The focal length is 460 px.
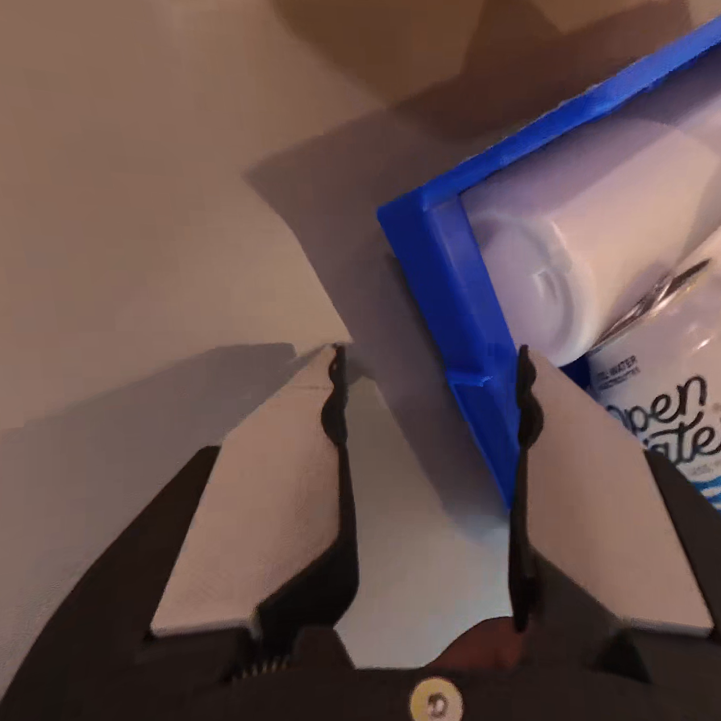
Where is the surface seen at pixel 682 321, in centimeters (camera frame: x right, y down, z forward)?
(10.1, -1.2, 12.9)

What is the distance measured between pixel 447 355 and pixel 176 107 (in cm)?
11.2

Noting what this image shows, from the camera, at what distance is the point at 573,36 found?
21.9 centimetres

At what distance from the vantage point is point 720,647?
50 mm

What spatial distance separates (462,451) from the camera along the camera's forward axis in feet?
0.70

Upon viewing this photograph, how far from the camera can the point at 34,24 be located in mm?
135

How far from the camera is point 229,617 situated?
6.3 cm

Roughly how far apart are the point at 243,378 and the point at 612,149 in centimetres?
15.0

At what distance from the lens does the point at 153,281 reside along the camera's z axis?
0.15 metres

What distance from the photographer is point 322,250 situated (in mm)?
173

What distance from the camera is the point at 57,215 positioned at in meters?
0.14

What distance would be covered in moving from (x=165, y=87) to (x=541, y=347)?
14.3cm

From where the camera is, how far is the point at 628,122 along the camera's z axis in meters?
0.16

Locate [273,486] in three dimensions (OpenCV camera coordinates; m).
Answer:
(-0.015, 0.023, 0.085)

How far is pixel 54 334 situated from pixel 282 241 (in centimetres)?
7.1

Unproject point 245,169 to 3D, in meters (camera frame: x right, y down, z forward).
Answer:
(-0.034, -0.060, 0.160)
